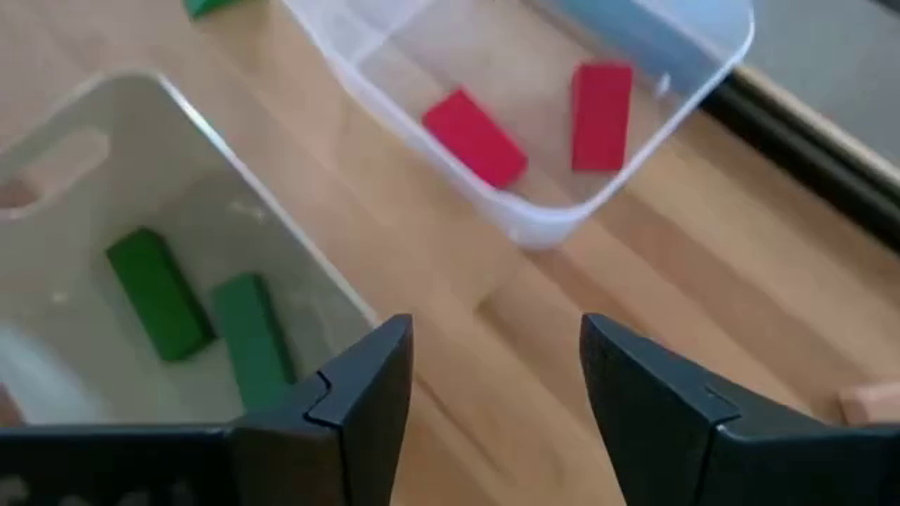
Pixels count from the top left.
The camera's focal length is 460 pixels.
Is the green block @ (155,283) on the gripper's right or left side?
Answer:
Easy: left.
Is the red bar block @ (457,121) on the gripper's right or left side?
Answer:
Easy: left.
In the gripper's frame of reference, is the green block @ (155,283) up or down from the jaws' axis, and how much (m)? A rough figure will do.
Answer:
Shift 0.05m down.
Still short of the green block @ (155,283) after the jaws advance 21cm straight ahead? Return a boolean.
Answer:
false
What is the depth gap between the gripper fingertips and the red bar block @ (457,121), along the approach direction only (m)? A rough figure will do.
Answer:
Around 0.17m to go.
